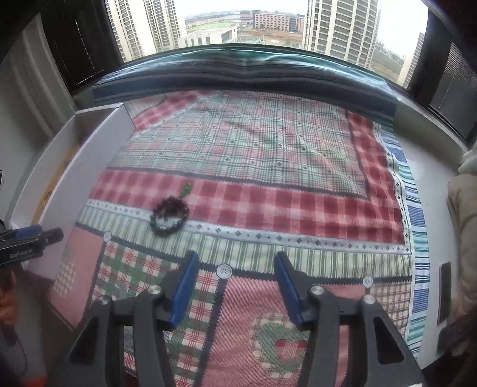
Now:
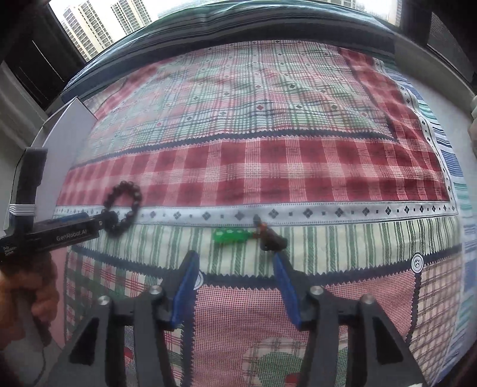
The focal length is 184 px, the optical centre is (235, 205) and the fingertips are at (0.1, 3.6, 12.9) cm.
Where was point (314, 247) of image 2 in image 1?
[300, 260]
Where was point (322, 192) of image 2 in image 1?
[309, 229]
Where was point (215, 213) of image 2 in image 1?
[244, 232]
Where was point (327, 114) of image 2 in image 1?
[323, 175]
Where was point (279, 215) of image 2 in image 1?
[282, 239]
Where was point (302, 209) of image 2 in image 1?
[296, 238]
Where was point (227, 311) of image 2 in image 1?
[245, 293]
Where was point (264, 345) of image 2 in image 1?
[265, 317]
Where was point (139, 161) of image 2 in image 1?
[186, 183]
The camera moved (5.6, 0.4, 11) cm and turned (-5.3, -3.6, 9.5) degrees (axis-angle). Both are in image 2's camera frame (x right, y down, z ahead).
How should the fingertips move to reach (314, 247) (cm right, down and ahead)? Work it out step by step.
In image 1: (300, 260)
Lens distortion: too large to triangulate
Estimated depth ≈ 15.0 cm
Right of the camera ≈ 7.0 cm
Down from the camera ≈ 3.7 cm
Offset = (right, down, depth) - fingertips = (7.0, 3.7, 15.0) - (0.1, 3.6, 12.9) = (6.9, 0.1, 2.1) cm
Would closing now pinch that exact spot? no
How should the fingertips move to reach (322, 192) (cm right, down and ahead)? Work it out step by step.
In image 1: (309, 229)
Lens distortion: small
Without the rotation = (309, 229) rotated by (5.3, 3.6, -9.5) degrees = (324, 199)
Parallax in y = 199 - 192 = 7 px, too small to triangulate
Estimated depth ≈ 16.6 cm
Right of the camera ≈ 8.6 cm
Down from the camera ≈ -1.3 cm
Offset = (right, down, depth) - fingertips = (8.6, -1.3, 16.6) - (0.1, 3.6, 12.9) = (8.5, -4.9, 3.7) cm
Would closing now pinch that exact spot? no
